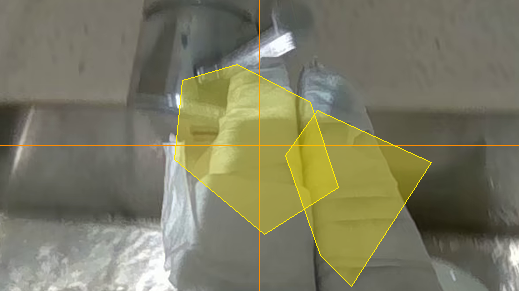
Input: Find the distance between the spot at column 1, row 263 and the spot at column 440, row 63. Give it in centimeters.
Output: 39.4 cm
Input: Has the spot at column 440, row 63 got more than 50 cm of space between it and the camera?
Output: nope
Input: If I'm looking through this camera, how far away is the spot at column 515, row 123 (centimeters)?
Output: 27.4 cm
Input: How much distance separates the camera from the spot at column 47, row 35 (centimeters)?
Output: 29.7 cm
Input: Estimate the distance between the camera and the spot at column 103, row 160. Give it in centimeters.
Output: 35.8 cm
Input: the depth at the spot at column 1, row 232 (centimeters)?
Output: 48.3 cm
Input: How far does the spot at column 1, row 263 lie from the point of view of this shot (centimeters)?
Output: 47.7 cm
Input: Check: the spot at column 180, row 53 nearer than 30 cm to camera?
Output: yep
